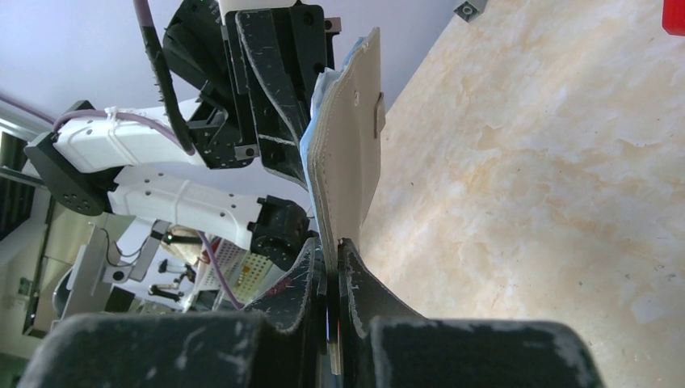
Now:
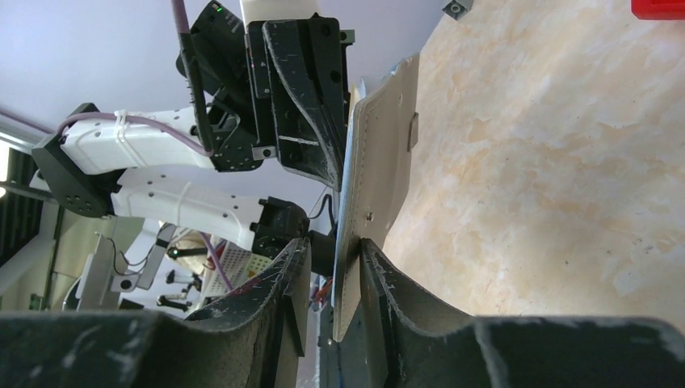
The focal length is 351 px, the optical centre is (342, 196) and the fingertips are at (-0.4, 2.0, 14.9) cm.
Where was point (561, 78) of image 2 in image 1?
[578, 89]
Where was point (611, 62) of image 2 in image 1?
[634, 77]
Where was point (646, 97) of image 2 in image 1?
[672, 116]
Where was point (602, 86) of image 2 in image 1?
[623, 101]
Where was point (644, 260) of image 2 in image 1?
[666, 288]
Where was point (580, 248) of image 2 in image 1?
[596, 269]
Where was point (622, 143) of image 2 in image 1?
[644, 162]
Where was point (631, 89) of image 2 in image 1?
[655, 106]
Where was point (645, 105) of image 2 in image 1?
[670, 124]
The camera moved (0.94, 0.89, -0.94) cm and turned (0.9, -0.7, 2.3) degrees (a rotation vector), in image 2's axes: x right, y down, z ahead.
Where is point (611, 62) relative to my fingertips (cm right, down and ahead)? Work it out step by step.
Same point in image 1: (634, 77)
Lens distortion: small
With the camera's turn undone = (634, 77) rotated by (-0.9, 0.7, -2.3) degrees = (635, 70)
Parallax in x = 635 - 611 = 24 px
Pixels from centre = 635 - 342 = 293 px
Depth = (focal length * move right - pixels from centre * move ahead) / parallax = (351 * 0.94 - 293 * (-0.94)) / 24 = (329.94 - (-275.42)) / 24 = 605.36 / 24 = 25.2 cm
Right of the camera ≈ 19.7 cm
Down from the camera ≈ -9.8 cm
Offset = (right, down, depth) - fingertips = (19.7, -9.8, 25.2) - (-0.4, 2.0, 14.9) = (20.1, -11.8, 10.3) cm
Between the fingers? no
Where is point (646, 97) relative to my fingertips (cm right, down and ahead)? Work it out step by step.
Same point in image 1: (672, 116)
Lens distortion: small
With the camera's turn undone = (672, 116) rotated by (-0.9, 0.7, -2.3) degrees = (675, 108)
Parallax in x = 675 - 646 = 29 px
Pixels from centre = 675 - 342 = 333 px
Depth = (focal length * move right - pixels from centre * move ahead) / parallax = (351 * 0.94 - 333 * (-0.94)) / 29 = (329.94 - (-313.02)) / 29 = 642.96 / 29 = 22.2 cm
Right of the camera ≈ 19.6 cm
Down from the camera ≈ -6.4 cm
Offset = (right, down, depth) - fingertips = (19.6, -6.4, 22.2) - (-0.4, 2.0, 14.9) = (20.0, -8.4, 7.3) cm
Between the fingers? no
